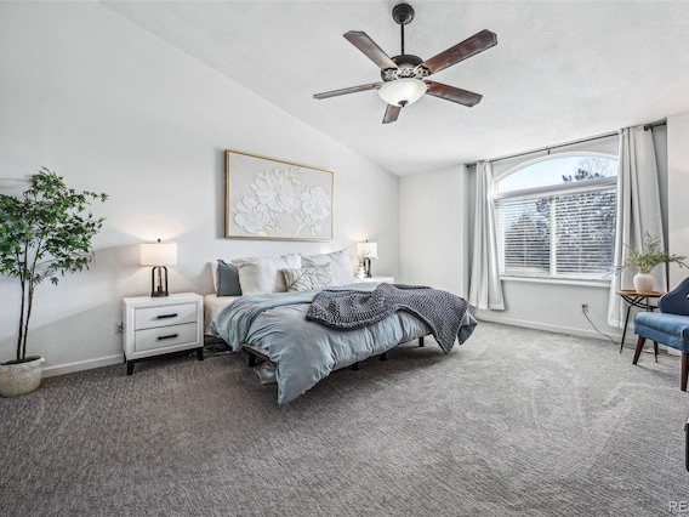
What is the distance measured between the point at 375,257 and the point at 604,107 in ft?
10.7

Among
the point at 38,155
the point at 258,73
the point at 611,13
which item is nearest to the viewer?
the point at 611,13

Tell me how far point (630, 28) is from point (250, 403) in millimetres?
3796

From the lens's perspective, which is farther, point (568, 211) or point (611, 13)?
point (568, 211)

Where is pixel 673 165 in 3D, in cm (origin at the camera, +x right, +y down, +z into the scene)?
(325, -91, 319)

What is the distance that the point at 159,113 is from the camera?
11.7ft

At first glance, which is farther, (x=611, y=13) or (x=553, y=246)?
(x=553, y=246)

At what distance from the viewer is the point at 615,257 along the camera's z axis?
3593 millimetres

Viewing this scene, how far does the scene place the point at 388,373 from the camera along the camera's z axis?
2.83 metres

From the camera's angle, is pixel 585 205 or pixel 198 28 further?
pixel 585 205

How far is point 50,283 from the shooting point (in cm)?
301

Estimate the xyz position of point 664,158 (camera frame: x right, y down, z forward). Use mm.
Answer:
(3311, -1033, 3355)

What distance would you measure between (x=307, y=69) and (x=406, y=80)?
162 cm

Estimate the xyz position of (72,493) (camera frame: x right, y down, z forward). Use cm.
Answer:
(-116, 101, 150)

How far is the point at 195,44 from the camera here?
11.7 ft

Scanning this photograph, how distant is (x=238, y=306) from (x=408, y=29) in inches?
106

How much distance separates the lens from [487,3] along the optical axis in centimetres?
240

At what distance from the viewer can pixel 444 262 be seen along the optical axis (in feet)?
17.2

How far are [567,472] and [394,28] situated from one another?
319 centimetres

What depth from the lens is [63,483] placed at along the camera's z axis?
156cm

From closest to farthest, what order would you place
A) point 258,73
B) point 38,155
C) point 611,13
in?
1. point 611,13
2. point 38,155
3. point 258,73

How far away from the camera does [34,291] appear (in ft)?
9.72

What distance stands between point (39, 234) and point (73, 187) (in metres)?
0.58
